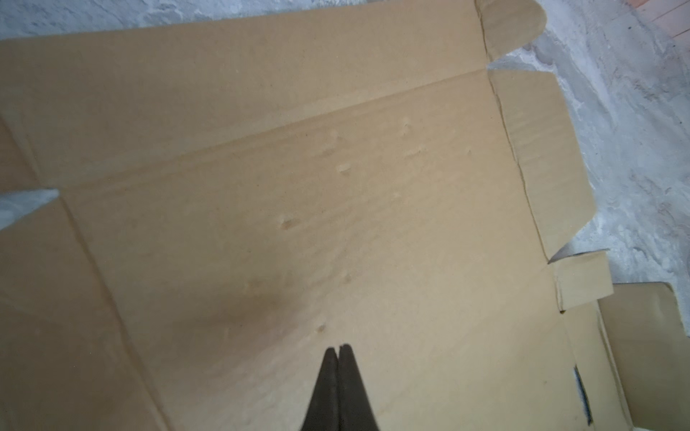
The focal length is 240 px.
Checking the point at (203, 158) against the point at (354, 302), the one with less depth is the point at (203, 158).
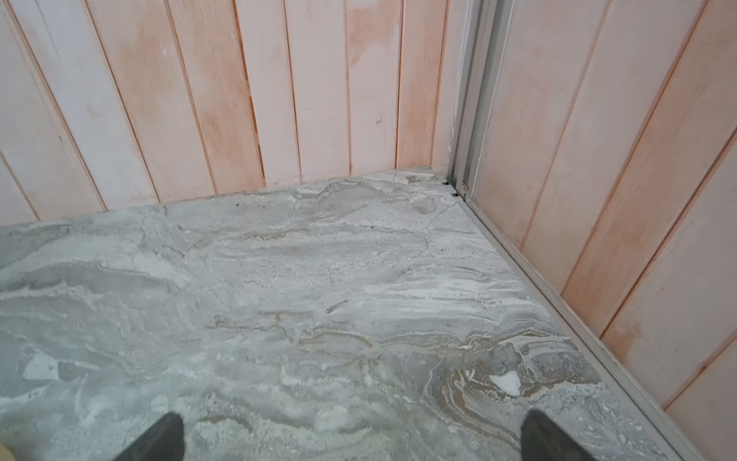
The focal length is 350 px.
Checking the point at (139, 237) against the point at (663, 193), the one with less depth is the point at (663, 193).
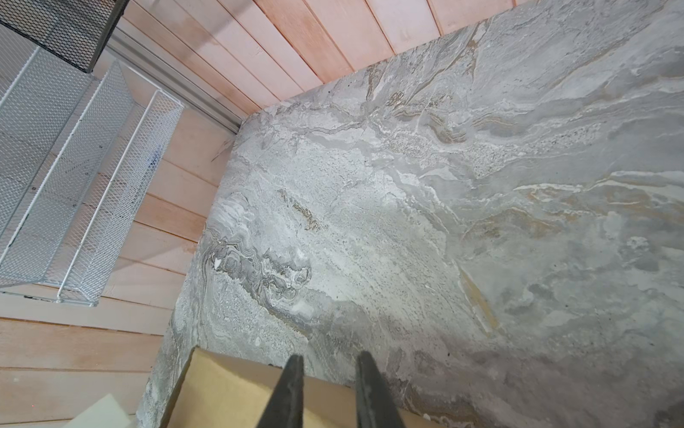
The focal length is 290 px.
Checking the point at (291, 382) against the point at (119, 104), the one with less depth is the point at (291, 382).
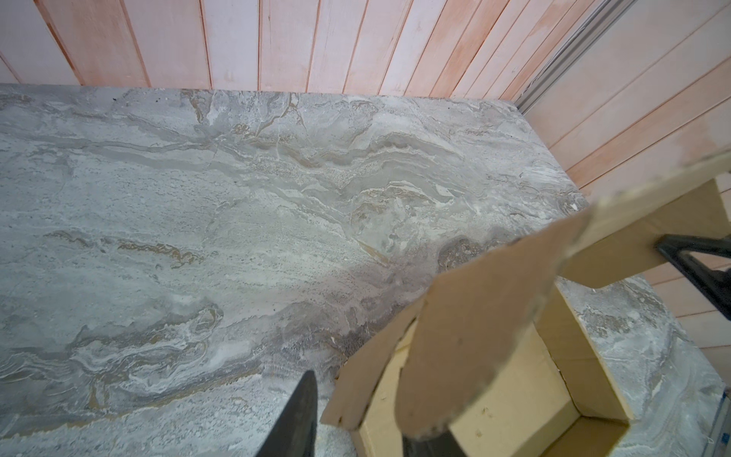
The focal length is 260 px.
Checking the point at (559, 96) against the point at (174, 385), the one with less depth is the point at (174, 385).
